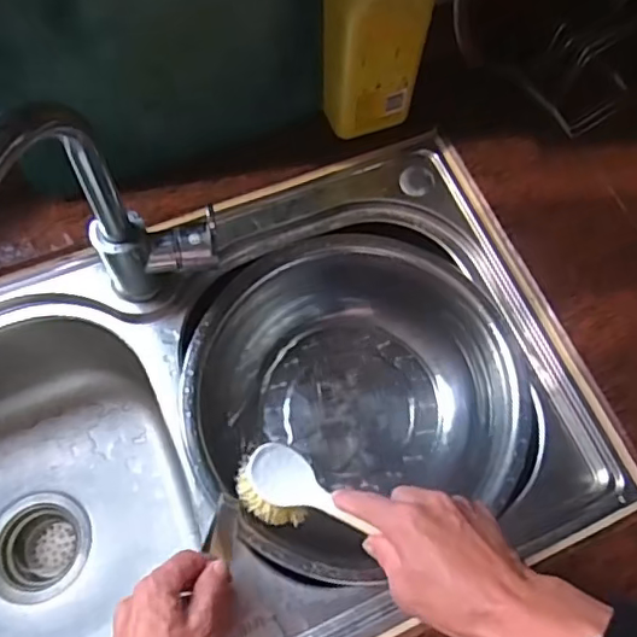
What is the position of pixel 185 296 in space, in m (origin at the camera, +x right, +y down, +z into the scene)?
(-0.130, -0.023, 0.665)

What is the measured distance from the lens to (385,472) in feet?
2.260

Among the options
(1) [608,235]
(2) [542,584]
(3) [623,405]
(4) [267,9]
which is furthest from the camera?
(1) [608,235]

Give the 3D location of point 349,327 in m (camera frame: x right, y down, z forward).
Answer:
(0.034, 0.009, 0.728)

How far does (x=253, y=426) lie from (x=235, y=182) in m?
0.248

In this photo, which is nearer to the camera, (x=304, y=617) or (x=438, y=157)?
(x=304, y=617)

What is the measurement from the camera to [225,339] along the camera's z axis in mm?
676

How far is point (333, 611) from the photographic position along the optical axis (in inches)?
22.75

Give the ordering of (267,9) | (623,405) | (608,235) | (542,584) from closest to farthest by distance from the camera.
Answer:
1. (542,584)
2. (267,9)
3. (623,405)
4. (608,235)

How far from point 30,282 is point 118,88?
8.16 inches

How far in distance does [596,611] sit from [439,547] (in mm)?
98

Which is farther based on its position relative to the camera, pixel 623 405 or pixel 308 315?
pixel 308 315

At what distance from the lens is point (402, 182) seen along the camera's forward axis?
0.706m

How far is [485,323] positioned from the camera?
66.9cm

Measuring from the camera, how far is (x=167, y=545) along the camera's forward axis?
2.477 feet

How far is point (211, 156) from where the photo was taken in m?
0.687

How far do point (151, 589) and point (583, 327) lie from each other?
436 mm

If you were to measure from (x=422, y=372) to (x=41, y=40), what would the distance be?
0.474 meters

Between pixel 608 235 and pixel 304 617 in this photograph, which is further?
pixel 608 235

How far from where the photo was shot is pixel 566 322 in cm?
64.0

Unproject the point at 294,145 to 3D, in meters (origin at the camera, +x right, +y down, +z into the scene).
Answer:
(-0.026, -0.189, 0.719)

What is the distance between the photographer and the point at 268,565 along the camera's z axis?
0.582m

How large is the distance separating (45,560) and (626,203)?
0.756 meters
